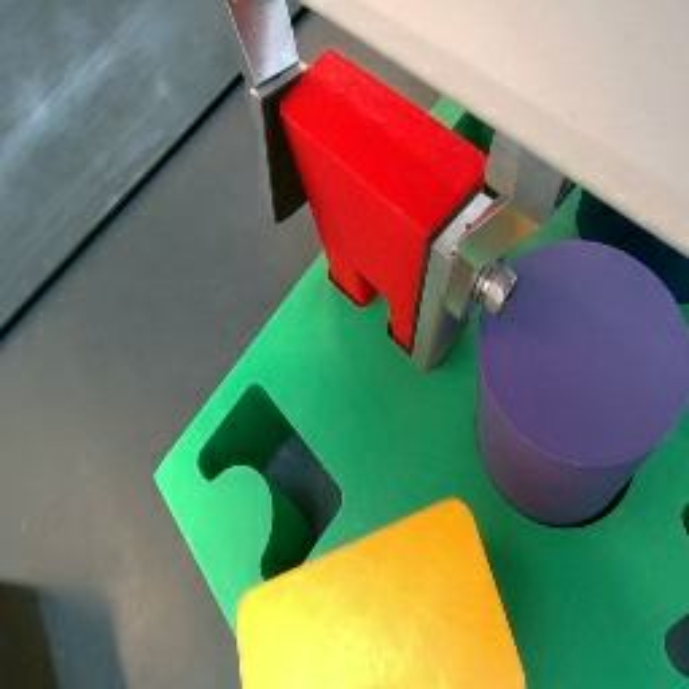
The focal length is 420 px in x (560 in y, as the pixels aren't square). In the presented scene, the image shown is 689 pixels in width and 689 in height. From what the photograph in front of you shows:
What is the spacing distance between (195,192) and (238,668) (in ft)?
0.84

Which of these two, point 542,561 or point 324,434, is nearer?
point 542,561

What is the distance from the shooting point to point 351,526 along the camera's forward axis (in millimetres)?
162

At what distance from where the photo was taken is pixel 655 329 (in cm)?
10.8

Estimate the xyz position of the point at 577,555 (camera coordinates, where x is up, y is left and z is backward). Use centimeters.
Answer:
(-5.3, -8.0, -13.8)

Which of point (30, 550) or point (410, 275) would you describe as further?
point (30, 550)

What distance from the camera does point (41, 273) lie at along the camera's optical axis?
0.34 meters

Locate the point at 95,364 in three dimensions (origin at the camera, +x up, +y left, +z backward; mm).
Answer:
(-11, 171, -295)

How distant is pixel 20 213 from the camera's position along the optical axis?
331 millimetres

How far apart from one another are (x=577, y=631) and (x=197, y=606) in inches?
6.78

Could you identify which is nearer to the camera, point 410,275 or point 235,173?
point 410,275

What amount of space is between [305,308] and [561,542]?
0.419 feet

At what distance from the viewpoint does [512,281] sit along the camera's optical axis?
0.383 feet

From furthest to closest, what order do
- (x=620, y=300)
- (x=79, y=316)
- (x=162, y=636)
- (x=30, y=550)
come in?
(x=79, y=316), (x=30, y=550), (x=162, y=636), (x=620, y=300)

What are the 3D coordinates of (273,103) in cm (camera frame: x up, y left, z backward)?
(6.1, 2.1, -14.1)

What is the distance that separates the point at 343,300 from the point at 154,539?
148mm

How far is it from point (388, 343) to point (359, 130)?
76 mm

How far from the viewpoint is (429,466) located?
0.540 feet

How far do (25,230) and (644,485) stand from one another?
0.41 metres

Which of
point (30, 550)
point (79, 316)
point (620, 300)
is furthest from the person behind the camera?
point (79, 316)

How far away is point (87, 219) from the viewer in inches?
13.49

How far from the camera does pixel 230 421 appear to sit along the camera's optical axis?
19.4cm

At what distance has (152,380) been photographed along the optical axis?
276mm
